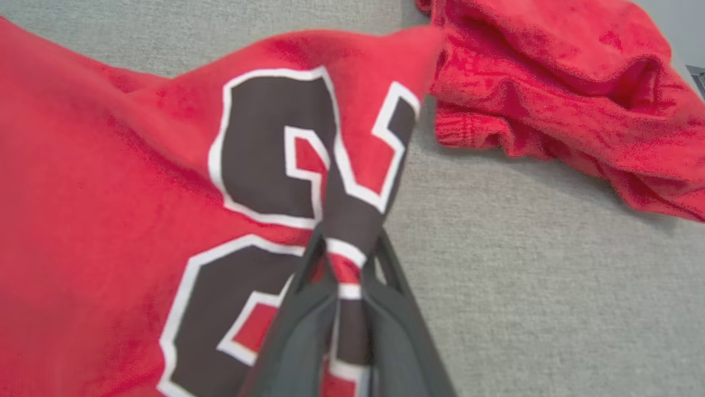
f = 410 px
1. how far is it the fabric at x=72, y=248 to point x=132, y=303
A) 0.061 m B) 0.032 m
B) 0.032 m
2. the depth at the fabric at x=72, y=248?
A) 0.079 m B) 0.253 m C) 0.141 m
C) 0.141 m
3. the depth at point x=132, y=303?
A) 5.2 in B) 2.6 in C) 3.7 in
A) 5.2 in
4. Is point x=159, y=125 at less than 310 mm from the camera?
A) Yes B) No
A) Yes
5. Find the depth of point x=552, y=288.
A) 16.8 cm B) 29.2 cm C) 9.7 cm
A) 16.8 cm
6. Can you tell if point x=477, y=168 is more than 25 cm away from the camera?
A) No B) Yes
A) No
